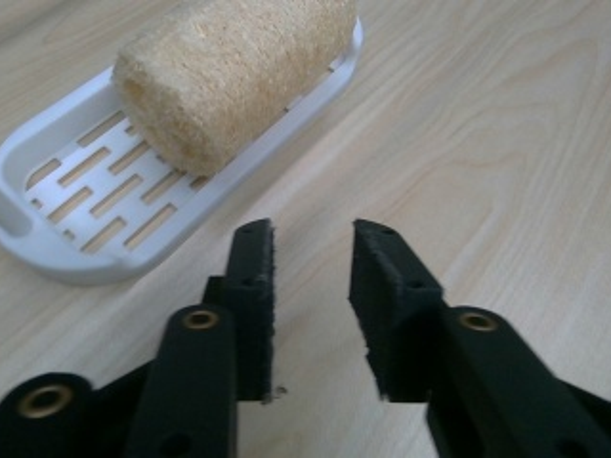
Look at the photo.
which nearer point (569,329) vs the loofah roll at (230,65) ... the loofah roll at (230,65)
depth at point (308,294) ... 14.4 centimetres
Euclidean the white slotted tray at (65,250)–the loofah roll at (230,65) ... 7.6 centimetres
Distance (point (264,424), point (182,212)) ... 7.5 centimetres
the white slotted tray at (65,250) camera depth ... 12.2 centimetres
